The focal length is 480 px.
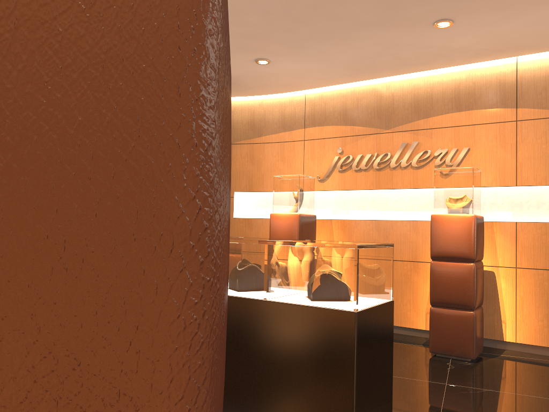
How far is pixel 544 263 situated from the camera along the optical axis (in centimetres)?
519

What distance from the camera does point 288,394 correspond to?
2854mm

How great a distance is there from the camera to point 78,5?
0.83 feet

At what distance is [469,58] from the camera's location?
5452 mm

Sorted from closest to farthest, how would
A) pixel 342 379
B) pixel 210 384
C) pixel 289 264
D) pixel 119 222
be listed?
pixel 119 222, pixel 210 384, pixel 342 379, pixel 289 264

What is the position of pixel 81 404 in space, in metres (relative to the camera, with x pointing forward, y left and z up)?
(0.24, 0.10, -0.10)

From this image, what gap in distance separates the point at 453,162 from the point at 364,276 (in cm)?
353

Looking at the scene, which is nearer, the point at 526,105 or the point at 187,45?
the point at 187,45

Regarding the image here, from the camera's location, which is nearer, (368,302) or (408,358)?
(368,302)

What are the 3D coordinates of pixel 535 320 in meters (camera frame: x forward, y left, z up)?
(5.21, -2.86, -1.25)

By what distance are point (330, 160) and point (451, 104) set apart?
5.71 ft

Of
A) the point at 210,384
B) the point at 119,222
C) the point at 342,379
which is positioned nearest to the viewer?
the point at 119,222

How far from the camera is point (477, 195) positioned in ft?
16.6

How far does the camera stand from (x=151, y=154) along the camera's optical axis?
0.26 m

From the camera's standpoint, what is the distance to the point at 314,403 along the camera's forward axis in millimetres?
2754

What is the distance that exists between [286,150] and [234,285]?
166 inches

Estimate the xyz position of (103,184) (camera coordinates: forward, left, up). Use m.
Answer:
(0.25, 0.09, 0.01)

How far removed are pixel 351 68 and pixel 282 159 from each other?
1.78 m

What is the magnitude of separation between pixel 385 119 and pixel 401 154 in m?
0.53

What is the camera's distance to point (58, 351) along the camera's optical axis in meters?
0.24

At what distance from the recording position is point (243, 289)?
10.1ft

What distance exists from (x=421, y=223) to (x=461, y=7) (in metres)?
2.63

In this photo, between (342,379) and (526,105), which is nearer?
(342,379)
